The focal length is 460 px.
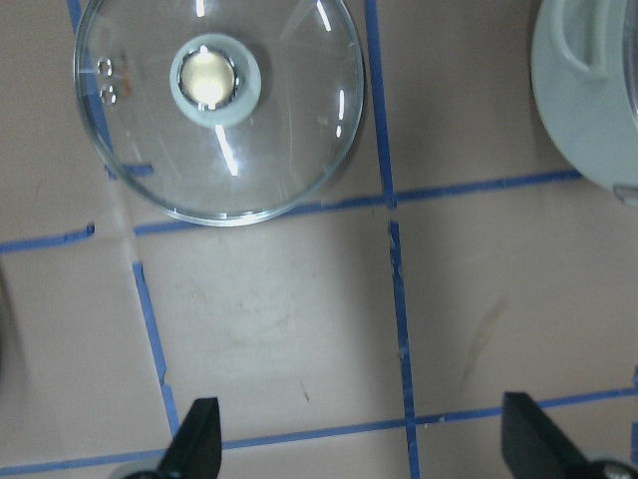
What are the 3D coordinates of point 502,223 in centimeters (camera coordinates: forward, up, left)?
(42.9, 1.5, -16.7)

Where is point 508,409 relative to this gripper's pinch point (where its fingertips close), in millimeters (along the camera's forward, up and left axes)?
(-21, 7, -44)

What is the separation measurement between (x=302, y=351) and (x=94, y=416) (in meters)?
0.223

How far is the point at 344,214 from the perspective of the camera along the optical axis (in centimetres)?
42.3

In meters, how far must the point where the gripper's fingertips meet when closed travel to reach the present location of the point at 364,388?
0.321

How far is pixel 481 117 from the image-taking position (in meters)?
0.406

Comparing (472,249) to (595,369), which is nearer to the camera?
(472,249)

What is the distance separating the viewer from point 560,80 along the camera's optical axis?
1.061ft

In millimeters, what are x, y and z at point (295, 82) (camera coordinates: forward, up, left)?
(394, 134, 24)

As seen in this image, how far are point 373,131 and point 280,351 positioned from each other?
8.98 inches

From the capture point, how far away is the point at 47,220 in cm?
41.6

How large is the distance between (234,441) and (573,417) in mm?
355

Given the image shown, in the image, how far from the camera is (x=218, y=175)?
41.1 centimetres

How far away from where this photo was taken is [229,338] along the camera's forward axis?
0.449 meters

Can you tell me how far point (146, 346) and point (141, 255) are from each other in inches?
3.62

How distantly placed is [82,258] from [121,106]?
145mm

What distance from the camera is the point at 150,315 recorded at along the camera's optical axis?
0.441 meters

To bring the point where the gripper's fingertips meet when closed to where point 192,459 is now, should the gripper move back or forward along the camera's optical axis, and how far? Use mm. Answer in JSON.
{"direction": "back", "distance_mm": 43}

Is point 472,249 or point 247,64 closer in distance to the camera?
point 247,64

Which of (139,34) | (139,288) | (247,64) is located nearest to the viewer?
(247,64)

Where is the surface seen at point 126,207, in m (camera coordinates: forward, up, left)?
(0.416, 0.028, 0.178)

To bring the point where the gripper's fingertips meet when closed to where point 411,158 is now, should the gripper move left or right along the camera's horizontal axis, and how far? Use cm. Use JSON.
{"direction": "right", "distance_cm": 6.7}

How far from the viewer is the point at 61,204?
1.356ft

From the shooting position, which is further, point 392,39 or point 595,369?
point 595,369

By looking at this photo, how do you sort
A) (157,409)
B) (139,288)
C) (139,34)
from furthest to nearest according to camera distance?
(157,409), (139,288), (139,34)

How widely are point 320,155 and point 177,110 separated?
129mm

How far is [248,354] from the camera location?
45.4cm
